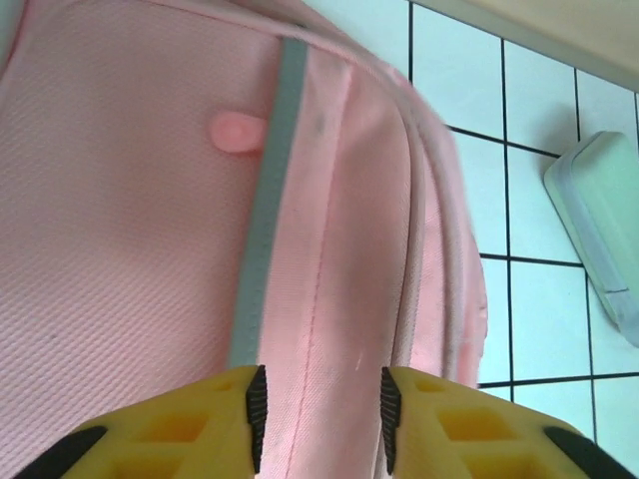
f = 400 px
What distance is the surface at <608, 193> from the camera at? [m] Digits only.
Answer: 0.316
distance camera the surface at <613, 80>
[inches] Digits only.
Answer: 16.3
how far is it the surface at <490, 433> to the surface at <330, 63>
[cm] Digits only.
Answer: 26.0
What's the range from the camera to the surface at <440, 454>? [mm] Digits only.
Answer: 59
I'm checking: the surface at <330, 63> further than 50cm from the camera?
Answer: nope
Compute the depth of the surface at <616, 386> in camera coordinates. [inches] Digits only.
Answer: 14.2
